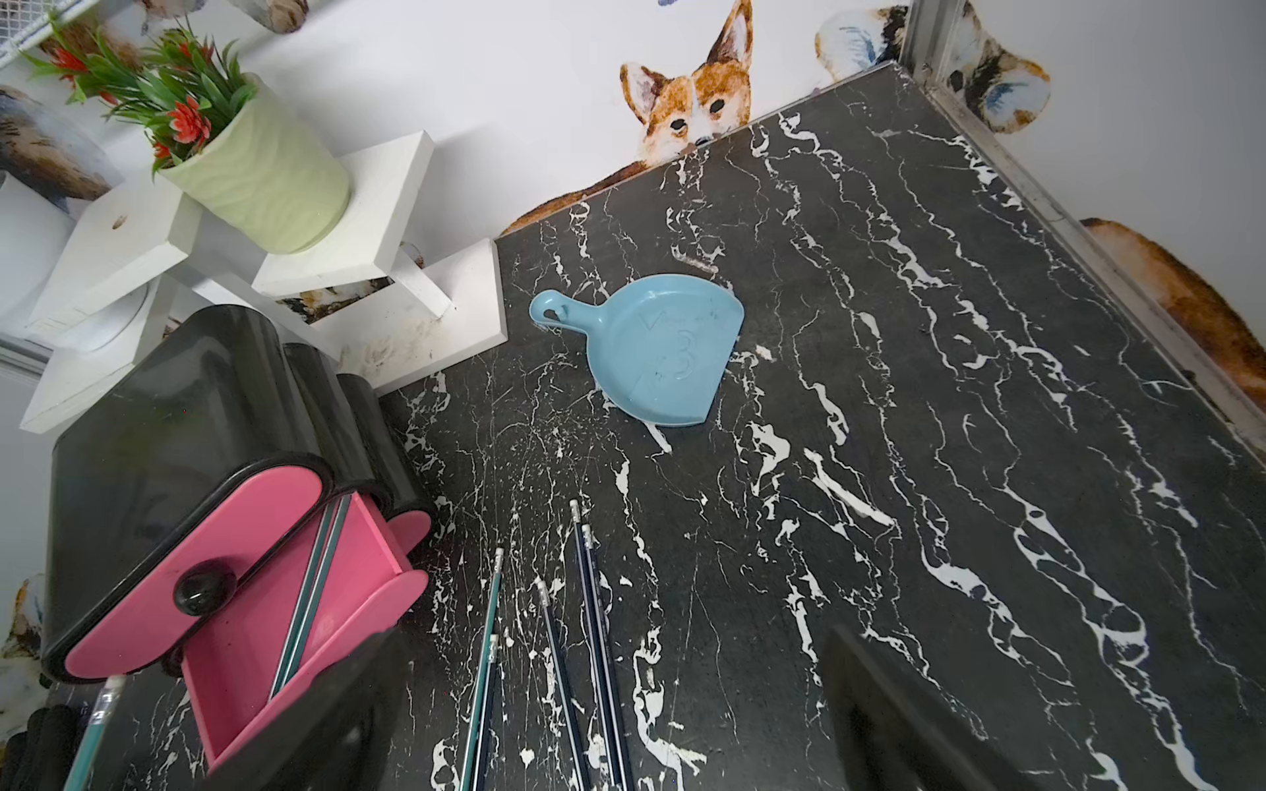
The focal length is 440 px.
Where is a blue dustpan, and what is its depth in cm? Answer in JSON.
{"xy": [661, 333], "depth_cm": 42.9}
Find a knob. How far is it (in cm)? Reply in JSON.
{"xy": [208, 583], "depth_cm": 28.1}
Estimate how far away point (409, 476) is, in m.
0.410
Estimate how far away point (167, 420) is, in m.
0.317
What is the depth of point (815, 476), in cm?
33.7
